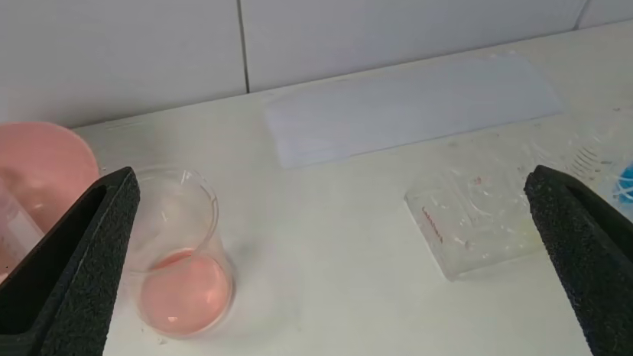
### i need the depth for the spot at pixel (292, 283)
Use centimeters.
Roughly 38.7 cm.

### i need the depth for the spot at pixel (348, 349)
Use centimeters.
Roughly 35.5 cm.

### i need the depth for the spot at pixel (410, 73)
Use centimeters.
Roughly 54.4 cm.

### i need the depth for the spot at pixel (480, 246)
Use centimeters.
Roughly 41.0 cm.

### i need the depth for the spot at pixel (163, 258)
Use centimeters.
Roughly 39.3 cm.

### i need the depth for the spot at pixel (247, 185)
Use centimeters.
Roughly 44.7 cm.

